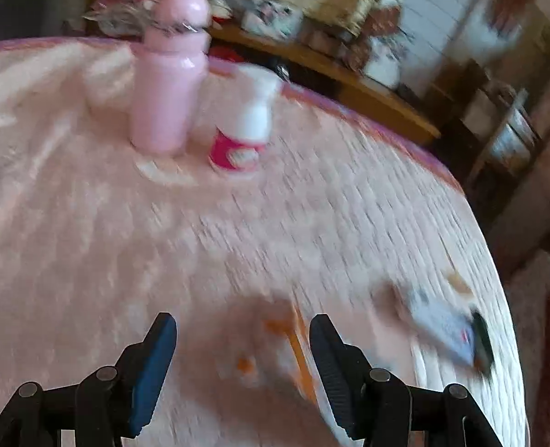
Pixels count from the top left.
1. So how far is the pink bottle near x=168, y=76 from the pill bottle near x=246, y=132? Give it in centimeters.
Roughly 8.8 cm.
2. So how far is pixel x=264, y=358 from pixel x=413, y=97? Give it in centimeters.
Roughly 165.9 cm.
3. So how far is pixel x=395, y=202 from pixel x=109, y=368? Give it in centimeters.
Roughly 41.0 cm.
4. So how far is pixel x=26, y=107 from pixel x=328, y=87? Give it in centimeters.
Roughly 123.8 cm.
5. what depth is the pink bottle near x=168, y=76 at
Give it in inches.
Approximately 8.3 in.
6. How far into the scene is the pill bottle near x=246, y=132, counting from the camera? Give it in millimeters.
I'd say 251 mm.
